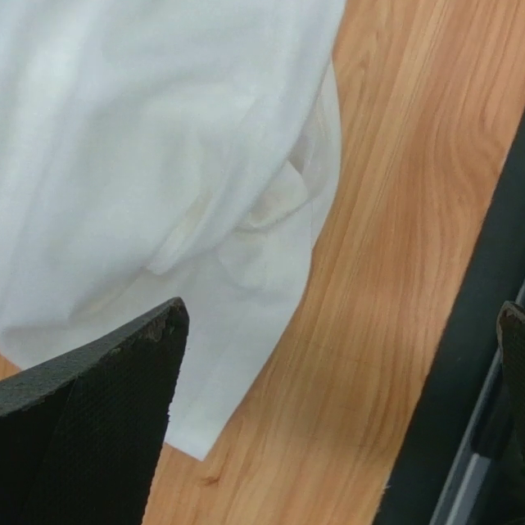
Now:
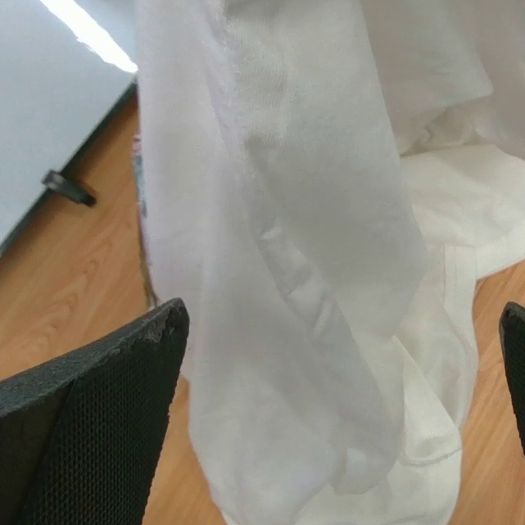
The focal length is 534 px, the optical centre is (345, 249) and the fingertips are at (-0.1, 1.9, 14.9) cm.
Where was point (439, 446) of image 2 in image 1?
[276, 204]
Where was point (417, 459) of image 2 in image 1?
[253, 225]
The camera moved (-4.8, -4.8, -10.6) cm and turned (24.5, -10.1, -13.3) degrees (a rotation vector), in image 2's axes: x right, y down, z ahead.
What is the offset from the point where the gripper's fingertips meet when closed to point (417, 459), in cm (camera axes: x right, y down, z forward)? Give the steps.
In image 1: (253, 225)
Lens distortion: small
Corrected for the turn = (253, 225) rotated by (-24.5, 10.1, 13.3) degrees = (326, 450)
Shift in x = 326 - 417 = -91 px
Pixels from centre = 326 - 345 = -19 px
Depth = (focal length · move right - pixels from centre · move ahead) / shift = (534 · (-4.8) - (-19) · (-10.6)) / (-91) = (-2563.2 - 201.4) / (-91) = -2764.6 / (-91) = 30.4 cm
Right of the camera = (x - centre x) · depth / focal length = (417 - 345) · 30.4 / 534 = 4.1 cm
Down from the camera = (y - centre y) · depth / focal length = (459 - 249) · 30.4 / 534 = 12.0 cm
Offset = (right, down, depth) - fingertips = (4.1, 12.0, 30.4) - (-0.1, 1.9, 14.9) = (4.2, 10.1, 15.5) cm
If I closed now, would that point be between the fingertips? no
